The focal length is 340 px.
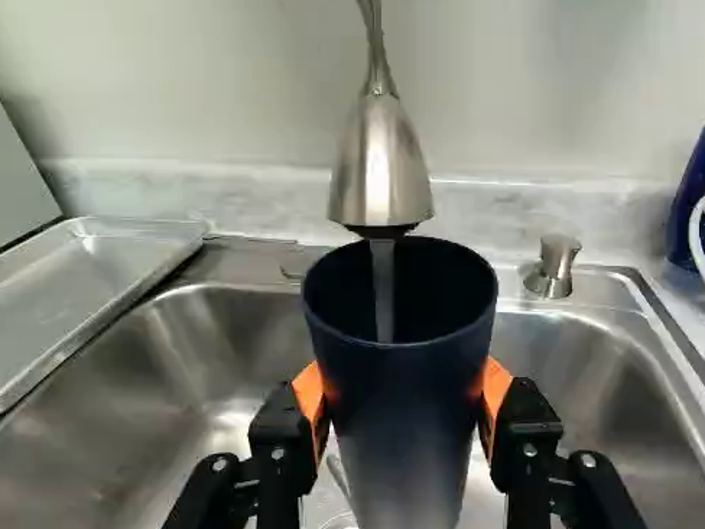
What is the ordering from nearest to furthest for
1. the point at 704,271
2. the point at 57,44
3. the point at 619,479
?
the point at 619,479 → the point at 704,271 → the point at 57,44

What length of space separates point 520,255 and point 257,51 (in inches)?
15.78

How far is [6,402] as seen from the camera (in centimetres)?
28.7

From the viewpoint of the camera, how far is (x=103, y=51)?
19.37 inches

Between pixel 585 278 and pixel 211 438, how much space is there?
527mm

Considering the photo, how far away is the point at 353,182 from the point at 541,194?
13.30 inches

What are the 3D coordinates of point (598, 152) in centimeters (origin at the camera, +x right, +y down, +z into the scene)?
(29.4, -13.4, 39.2)

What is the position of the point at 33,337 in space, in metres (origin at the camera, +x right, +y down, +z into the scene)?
(-0.311, 0.074, 0.371)

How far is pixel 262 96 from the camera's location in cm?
46.8

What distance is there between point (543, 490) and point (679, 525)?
0.797 feet

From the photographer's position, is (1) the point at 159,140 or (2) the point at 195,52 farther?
(1) the point at 159,140

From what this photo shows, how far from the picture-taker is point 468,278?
0.491 ft

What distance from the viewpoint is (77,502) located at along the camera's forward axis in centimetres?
34.0

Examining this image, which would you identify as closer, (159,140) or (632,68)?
(632,68)

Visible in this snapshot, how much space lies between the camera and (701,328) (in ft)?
0.961

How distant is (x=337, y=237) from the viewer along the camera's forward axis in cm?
50.3

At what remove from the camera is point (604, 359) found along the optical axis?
0.309 metres

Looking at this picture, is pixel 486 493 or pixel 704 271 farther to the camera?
pixel 486 493

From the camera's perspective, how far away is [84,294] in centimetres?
43.1

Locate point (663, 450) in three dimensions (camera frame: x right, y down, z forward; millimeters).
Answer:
(256, 152, 232)

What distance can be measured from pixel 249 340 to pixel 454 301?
35.7 cm

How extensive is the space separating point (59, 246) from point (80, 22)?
28.2cm

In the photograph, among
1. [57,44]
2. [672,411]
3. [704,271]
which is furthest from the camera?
[57,44]
